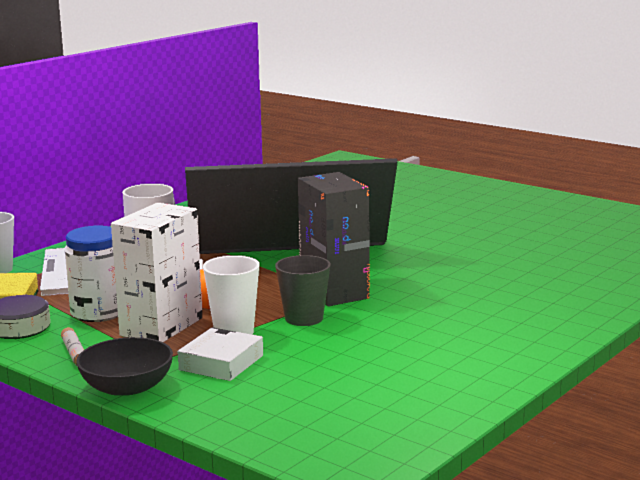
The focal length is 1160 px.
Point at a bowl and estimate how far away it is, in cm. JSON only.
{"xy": [124, 364], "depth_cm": 147.1}
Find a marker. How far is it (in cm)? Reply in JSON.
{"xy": [72, 343], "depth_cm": 151.8}
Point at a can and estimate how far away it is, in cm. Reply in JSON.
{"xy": [23, 316], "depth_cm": 157.1}
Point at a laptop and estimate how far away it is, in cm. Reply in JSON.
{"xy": [270, 202], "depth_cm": 180.9}
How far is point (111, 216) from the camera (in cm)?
236.5
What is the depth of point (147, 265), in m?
1.520
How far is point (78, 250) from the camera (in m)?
1.595
